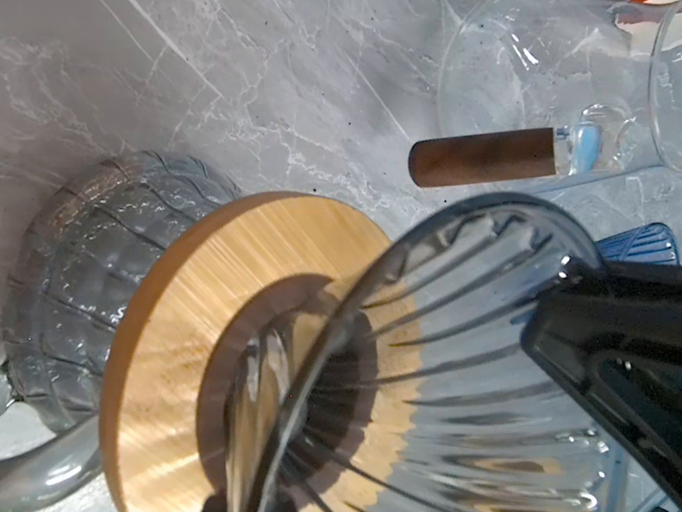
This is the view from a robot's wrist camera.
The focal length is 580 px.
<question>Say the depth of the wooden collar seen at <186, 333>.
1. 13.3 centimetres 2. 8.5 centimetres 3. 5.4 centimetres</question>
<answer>1</answer>
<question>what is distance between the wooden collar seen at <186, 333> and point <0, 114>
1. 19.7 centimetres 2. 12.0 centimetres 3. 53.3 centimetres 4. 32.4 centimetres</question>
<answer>2</answer>
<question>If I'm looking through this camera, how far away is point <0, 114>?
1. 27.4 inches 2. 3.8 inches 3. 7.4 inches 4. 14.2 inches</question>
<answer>3</answer>
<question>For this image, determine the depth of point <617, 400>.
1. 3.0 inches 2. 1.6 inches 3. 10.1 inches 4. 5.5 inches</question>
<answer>4</answer>
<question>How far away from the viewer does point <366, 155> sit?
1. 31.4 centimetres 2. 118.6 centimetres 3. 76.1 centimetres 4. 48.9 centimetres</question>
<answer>1</answer>
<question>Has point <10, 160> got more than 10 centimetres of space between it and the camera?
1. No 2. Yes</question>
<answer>2</answer>
